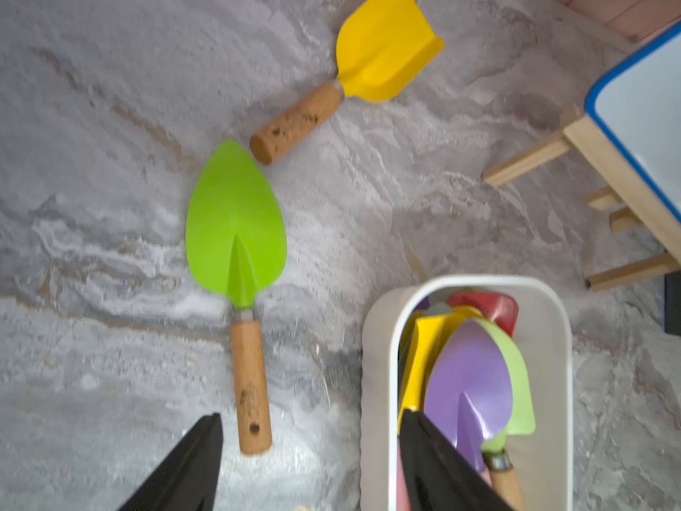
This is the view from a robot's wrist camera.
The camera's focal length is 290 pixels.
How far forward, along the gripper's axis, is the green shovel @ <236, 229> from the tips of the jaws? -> Close to 5.1 in.
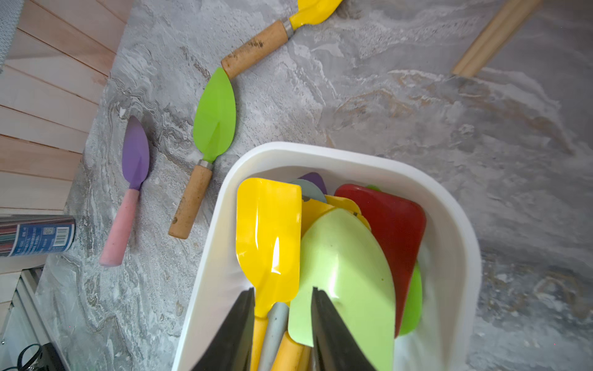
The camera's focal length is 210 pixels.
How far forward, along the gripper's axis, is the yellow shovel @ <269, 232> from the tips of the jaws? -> Close to 2.6 in.
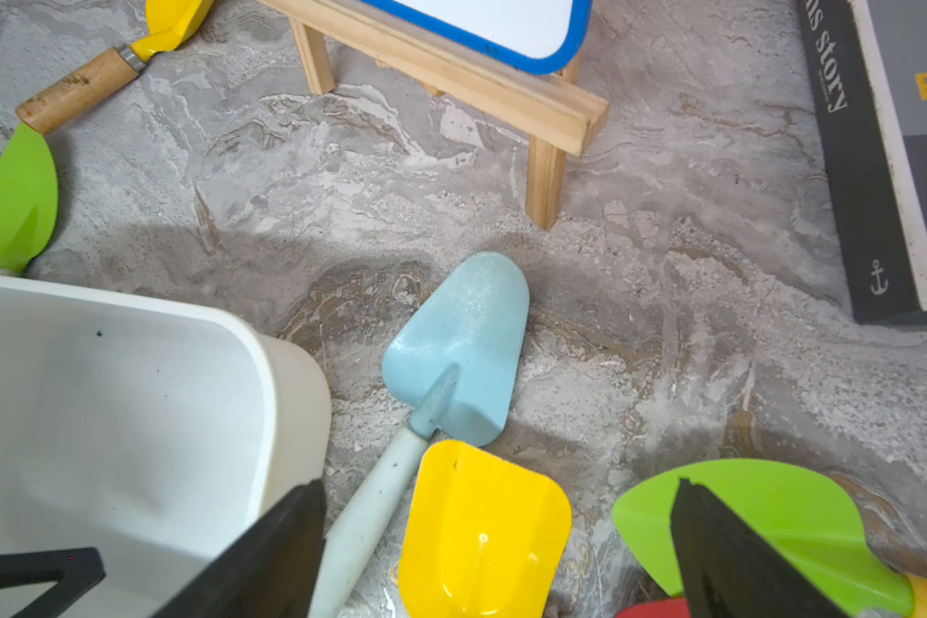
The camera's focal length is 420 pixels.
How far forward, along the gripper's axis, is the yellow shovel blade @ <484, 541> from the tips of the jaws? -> Close to 2.3 in.
